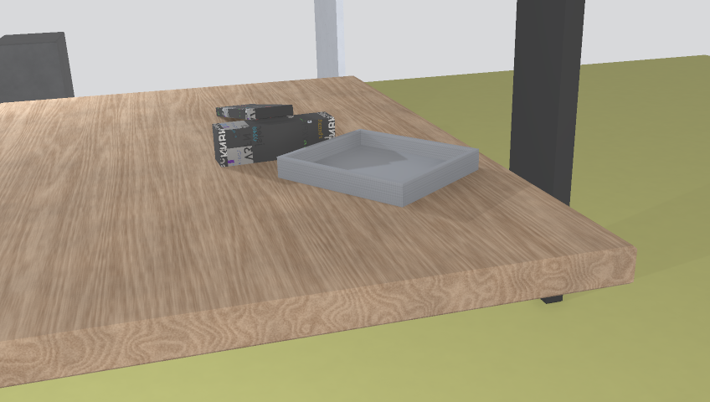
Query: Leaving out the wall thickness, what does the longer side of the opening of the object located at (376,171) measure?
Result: ~0.134 m
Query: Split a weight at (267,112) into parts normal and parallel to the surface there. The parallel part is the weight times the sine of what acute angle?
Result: ~78°
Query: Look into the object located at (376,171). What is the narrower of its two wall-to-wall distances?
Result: ~0.116 m
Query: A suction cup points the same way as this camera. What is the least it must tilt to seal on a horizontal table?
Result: ~70°
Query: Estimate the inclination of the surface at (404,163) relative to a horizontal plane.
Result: ~0°
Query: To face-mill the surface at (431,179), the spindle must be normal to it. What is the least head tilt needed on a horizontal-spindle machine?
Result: ~0°
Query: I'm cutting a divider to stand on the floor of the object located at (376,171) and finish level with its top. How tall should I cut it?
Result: ~0.016 m
